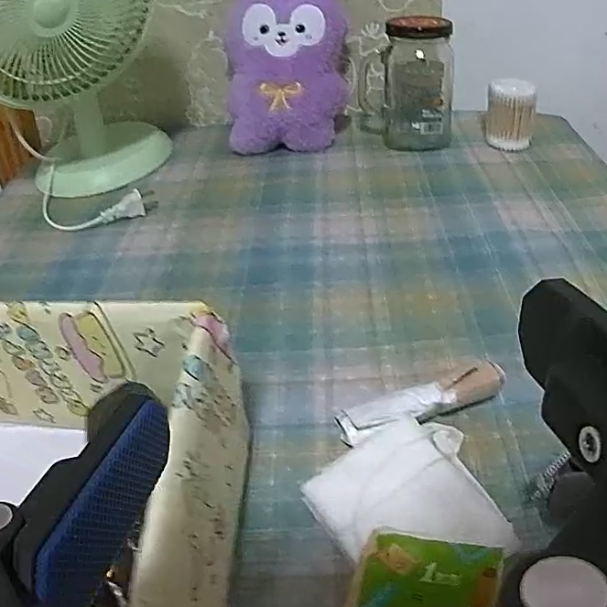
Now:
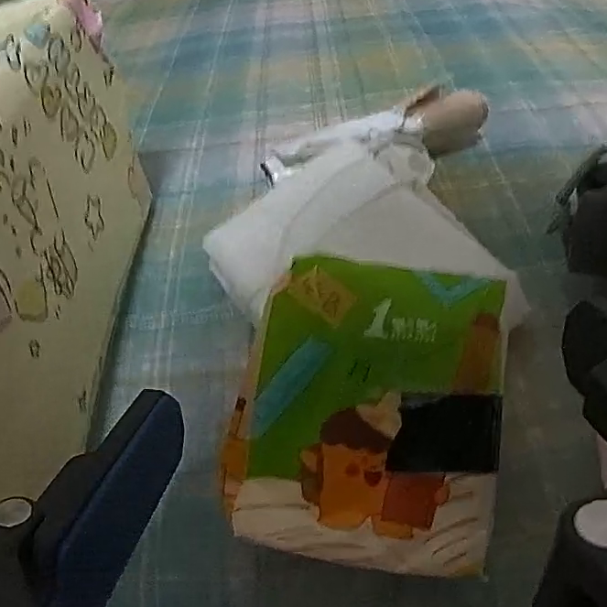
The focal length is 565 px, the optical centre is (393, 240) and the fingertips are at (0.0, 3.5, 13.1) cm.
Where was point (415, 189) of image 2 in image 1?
[450, 460]
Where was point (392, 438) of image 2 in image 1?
out of view
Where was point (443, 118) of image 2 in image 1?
[471, 391]
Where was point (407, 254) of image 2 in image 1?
[447, 529]
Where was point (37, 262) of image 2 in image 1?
[210, 526]
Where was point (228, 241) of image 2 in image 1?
[320, 490]
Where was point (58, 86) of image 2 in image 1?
[209, 403]
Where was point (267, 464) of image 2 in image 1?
out of view
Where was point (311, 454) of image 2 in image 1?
out of view
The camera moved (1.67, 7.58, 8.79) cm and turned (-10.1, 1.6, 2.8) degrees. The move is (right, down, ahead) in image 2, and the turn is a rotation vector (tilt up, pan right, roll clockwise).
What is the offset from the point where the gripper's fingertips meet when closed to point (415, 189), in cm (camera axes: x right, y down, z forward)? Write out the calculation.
Same point in image 1: (450, 460)
Lens distortion: too large to triangulate
Estimated depth ≈ 18.8 cm
Right of the camera = (x - centre x) · depth / focal length = (415 - 393) · 18.8 / 565 = 0.7 cm
Down from the camera = (y - centre y) · depth / focal length = (189 - 240) · 18.8 / 565 = -1.7 cm
Offset = (right, down, depth) - fingertips = (0.7, -1.7, 18.8) - (0.0, 3.5, 13.1) = (0.7, -5.2, 5.7) cm
Between the fingers? no
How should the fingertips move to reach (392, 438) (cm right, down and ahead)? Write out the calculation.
Same point in image 1: out of view, so can't triangulate
Estimated depth ≈ 11.7 cm
Right of the camera ≈ 0.0 cm
Down from the camera ≈ 4.3 cm
Offset = (right, down, depth) - fingertips = (0.0, 4.3, 11.7) - (0.0, 3.5, 13.1) = (0.0, 0.8, -1.4) cm
Between the fingers? yes
